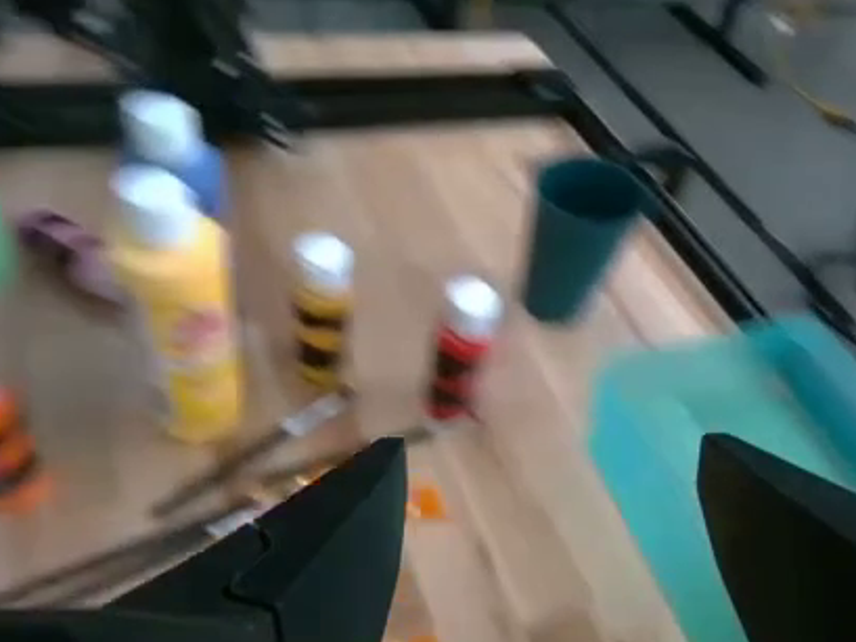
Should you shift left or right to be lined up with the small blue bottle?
left

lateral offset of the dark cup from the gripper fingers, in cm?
5.1 cm right

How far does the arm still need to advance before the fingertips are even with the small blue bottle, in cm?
24.6 cm

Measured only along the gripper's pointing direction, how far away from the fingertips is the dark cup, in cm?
40.7 cm

